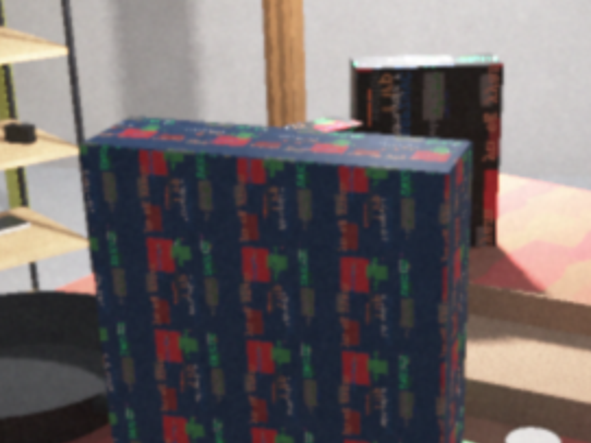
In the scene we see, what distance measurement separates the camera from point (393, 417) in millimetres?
602

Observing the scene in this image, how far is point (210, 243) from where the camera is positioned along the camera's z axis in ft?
1.978

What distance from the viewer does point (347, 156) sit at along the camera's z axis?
57.8 cm

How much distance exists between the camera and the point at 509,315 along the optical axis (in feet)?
3.550

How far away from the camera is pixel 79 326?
1.066 metres

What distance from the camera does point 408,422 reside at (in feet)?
1.967

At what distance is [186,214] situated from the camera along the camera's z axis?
0.602 metres
